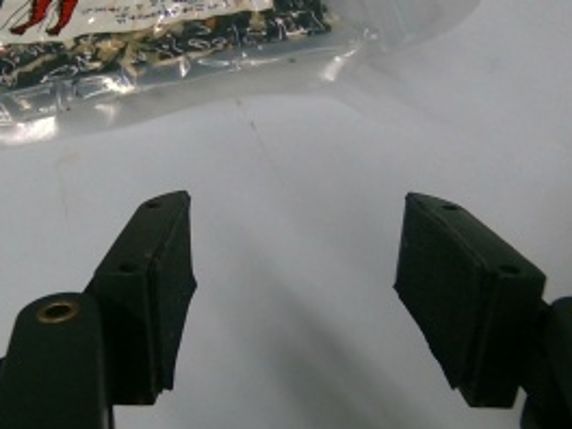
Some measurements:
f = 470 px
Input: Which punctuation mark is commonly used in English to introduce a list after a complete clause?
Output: The colon.
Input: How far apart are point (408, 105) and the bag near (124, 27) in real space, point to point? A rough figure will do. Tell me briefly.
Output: Point (408, 105) and the bag near (124, 27) are 5 in apart.
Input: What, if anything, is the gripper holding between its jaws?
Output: The gripper is not holding anything; its jaws are open and empty.
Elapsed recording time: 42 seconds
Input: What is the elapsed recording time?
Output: The elapsed recording time is 42 seconds.
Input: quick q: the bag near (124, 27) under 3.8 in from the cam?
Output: no
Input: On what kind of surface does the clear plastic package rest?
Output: On a plain, pale surface.
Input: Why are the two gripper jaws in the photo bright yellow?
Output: The gripper jaws are not bright yellow; they are black.
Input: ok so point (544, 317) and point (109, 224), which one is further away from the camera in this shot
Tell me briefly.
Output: Of the pair point (544, 317) and point (109, 224), the one farther out is point (109, 224).
